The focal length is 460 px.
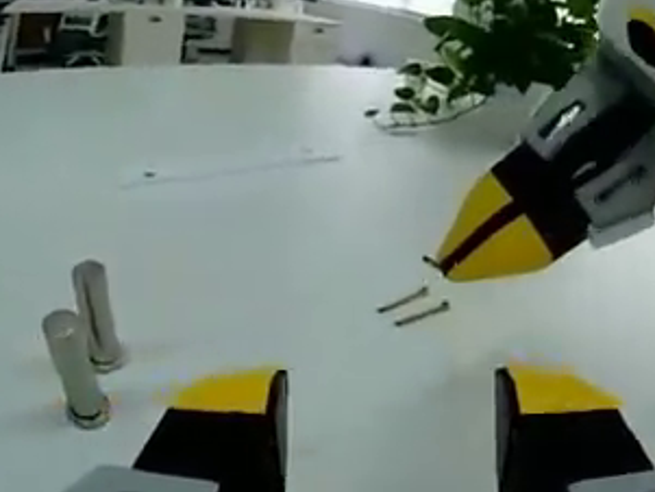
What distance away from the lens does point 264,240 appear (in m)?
0.404

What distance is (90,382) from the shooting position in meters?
0.205

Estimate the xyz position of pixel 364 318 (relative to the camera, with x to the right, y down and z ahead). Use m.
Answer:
(0.026, 0.053, 0.331)

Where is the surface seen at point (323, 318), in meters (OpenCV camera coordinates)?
(-0.004, 0.052, 0.326)

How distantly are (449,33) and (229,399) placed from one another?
0.811 m

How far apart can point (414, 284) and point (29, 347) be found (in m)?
0.296

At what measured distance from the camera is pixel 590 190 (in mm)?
173

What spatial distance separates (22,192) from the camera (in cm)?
39.3

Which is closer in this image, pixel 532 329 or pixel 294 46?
pixel 532 329

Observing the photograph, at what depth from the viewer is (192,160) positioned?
0.527 meters

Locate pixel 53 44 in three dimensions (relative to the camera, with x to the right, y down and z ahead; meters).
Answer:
(-2.887, -1.886, 3.784)

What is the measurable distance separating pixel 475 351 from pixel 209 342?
0.181 m

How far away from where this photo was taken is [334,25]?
10.747 feet

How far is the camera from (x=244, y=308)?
323 millimetres

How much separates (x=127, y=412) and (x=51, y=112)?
0.563 metres

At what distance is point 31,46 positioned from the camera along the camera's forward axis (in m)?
3.792

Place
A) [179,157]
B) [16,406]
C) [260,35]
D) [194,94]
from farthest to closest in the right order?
[260,35]
[194,94]
[179,157]
[16,406]

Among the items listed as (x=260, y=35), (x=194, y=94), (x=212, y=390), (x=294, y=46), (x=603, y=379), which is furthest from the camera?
(x=260, y=35)

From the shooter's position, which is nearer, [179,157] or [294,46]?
[179,157]

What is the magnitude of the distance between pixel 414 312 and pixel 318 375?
10.2 cm

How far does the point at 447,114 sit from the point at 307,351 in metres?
0.638

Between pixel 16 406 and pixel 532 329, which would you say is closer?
pixel 16 406

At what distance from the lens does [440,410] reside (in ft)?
0.864
